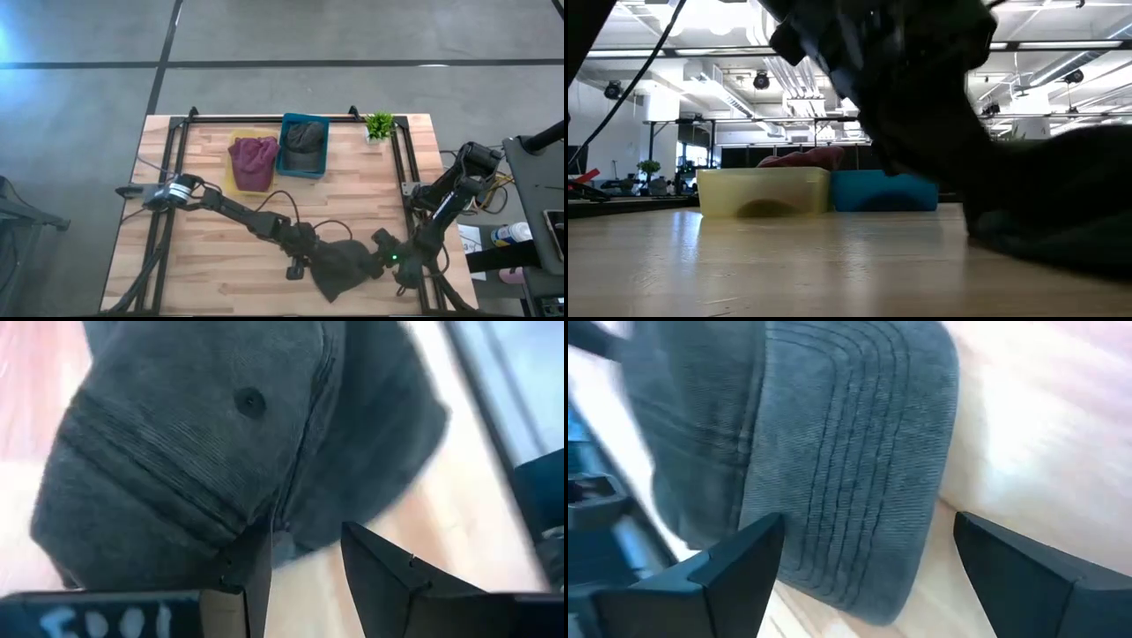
vertical offset, wrist-cam image, gripper line to the grey corduroy hat at pixel (220, 436)
Answer:
Looks like 39 mm up.
For alignment with the grey corduroy hat at pixel (220, 436), what lateral step should the arm take?
Answer:
Around 29 mm to the left.
